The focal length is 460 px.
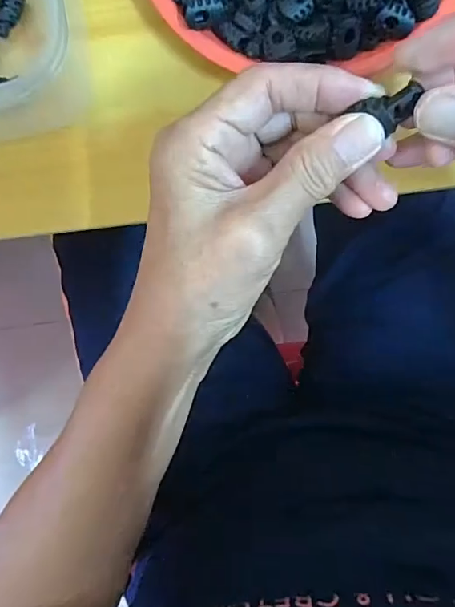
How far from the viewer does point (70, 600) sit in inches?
9.83

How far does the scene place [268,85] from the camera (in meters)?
0.168

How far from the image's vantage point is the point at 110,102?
27.4 cm

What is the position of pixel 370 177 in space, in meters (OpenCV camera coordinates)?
(0.058, -0.052, 0.187)

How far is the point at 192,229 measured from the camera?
0.564 ft

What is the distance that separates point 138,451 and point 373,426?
0.242 meters

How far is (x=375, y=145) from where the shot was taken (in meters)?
0.172

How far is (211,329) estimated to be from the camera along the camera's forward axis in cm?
18.7

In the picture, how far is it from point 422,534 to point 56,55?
0.369 meters

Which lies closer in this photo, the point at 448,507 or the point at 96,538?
the point at 96,538

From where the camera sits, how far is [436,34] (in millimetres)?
150

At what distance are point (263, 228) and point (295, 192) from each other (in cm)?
2.0

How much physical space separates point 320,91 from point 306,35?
10.3cm

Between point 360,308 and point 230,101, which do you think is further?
point 360,308

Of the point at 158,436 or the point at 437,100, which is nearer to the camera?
the point at 437,100

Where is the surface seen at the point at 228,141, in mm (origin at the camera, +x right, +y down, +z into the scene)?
(0, -62, 174)

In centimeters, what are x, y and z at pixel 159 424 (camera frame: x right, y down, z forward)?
(-3.3, 5.9, 23.2)

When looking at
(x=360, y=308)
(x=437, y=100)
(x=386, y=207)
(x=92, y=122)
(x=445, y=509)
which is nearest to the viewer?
(x=437, y=100)

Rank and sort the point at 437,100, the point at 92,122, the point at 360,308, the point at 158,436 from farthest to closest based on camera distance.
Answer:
the point at 360,308
the point at 92,122
the point at 158,436
the point at 437,100

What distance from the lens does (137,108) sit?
0.914 ft

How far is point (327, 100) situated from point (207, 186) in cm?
5.6

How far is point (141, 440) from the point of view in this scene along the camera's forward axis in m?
0.232
